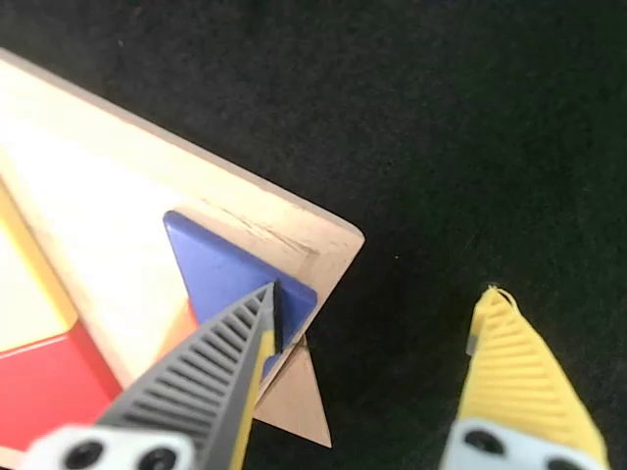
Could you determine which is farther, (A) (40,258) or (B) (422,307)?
(B) (422,307)

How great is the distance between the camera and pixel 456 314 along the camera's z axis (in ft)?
0.48

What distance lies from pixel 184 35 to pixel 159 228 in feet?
0.16

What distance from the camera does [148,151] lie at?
0.11 meters

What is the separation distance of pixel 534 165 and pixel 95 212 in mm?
123

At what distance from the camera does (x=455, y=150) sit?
0.411 feet

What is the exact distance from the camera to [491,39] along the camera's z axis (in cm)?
11.5

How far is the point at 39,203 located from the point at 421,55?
106mm

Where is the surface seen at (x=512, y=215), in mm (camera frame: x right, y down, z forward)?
(63, -4, 135)

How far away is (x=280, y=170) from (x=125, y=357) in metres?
0.07

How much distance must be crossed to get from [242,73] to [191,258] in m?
0.05

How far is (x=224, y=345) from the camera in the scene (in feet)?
0.33

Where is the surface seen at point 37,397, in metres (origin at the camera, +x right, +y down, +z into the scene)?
(-0.079, 0.050, 0.133)

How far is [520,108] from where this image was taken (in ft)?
0.40

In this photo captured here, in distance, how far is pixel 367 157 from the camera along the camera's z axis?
0.405ft

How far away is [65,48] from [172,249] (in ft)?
0.18

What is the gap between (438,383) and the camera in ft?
0.52

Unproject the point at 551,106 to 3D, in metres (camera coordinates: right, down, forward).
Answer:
(0.068, -0.034, 0.123)

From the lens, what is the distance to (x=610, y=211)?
13.8 centimetres

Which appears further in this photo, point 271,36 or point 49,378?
point 49,378
